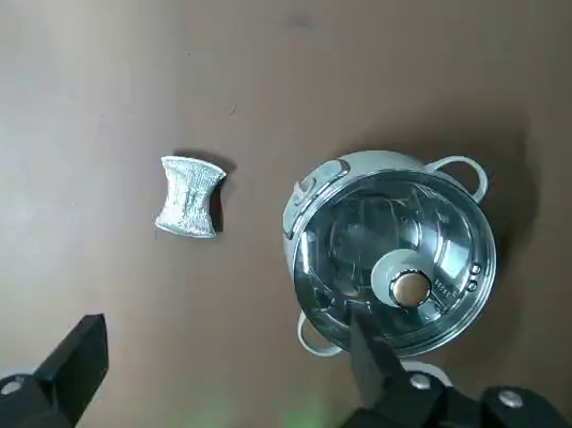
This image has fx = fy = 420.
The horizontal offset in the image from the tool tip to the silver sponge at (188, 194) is nine centimetres left.
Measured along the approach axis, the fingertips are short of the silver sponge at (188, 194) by forty-four centimetres.
